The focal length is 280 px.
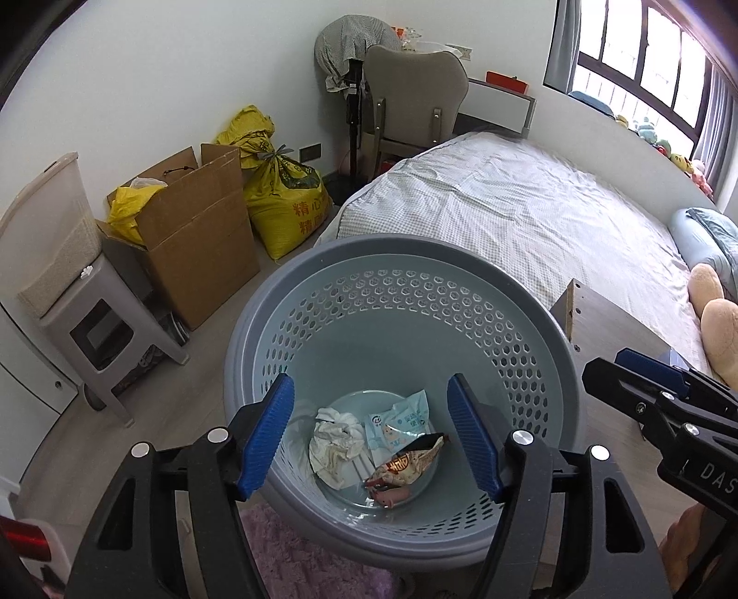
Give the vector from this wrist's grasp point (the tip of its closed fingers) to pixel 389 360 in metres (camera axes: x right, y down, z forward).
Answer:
(0.025, 0.025, 0.230)

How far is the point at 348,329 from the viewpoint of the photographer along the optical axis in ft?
1.01

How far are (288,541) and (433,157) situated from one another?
933 millimetres

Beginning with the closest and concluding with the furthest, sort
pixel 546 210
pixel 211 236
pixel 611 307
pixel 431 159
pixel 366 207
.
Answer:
pixel 611 307
pixel 366 207
pixel 546 210
pixel 431 159
pixel 211 236

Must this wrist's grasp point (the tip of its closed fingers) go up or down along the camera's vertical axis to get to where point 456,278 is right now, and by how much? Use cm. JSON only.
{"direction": "up", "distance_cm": 7.1}

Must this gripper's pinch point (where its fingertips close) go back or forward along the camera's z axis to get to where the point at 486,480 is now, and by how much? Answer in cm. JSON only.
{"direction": "back", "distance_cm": 6.5}

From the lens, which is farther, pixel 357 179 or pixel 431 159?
pixel 357 179

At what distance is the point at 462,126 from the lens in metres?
1.17

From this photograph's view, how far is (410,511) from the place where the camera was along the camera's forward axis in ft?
0.93

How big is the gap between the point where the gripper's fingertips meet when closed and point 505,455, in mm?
74

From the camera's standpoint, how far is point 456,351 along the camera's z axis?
315 millimetres

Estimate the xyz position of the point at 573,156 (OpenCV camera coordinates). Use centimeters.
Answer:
(118.9, -92.7, 115.0)

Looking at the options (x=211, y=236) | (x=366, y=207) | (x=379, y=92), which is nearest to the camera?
(x=366, y=207)

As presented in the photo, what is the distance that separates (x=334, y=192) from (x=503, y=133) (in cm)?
99.9

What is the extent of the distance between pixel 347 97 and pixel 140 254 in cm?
113.6

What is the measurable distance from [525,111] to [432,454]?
1.37 m

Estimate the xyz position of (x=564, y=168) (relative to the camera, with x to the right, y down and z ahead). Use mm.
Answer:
(910, -685, 968)

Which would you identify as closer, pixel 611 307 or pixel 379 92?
pixel 611 307

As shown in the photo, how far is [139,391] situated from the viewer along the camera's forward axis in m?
0.74

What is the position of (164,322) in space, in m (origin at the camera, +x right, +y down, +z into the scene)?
(-0.753, 0.031, 0.839)

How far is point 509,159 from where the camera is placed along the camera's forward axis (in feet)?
2.77

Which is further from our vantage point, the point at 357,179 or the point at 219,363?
the point at 357,179

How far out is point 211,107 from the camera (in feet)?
2.43

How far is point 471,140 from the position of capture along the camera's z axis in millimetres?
930

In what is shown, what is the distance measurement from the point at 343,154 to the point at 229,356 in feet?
5.88

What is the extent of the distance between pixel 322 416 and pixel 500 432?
0.33 metres

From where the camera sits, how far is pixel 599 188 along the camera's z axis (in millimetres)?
919
